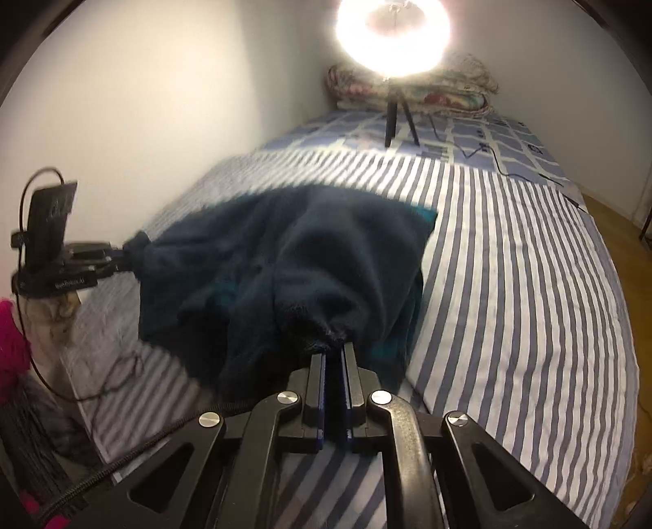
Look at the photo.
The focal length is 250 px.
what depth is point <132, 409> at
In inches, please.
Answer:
~7.9 inches
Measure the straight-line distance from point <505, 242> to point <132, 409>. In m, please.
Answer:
~0.532 metres
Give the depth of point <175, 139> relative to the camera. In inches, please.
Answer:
~19.4 inches
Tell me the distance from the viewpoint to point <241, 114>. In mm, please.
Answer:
~659 millimetres
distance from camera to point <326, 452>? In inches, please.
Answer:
~6.8 inches
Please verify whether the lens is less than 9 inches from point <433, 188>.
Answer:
no
